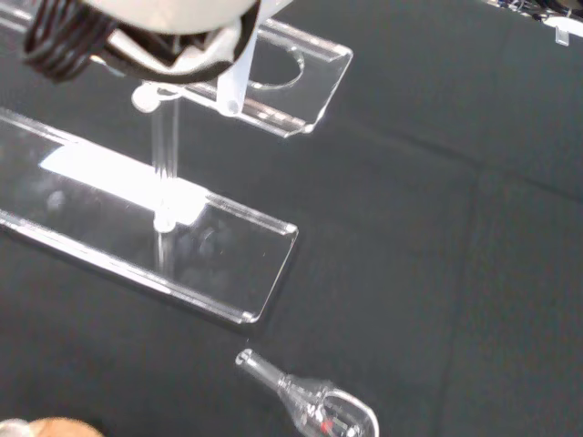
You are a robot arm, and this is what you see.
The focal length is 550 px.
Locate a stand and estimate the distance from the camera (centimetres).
[228, 263], 43.4 centimeters
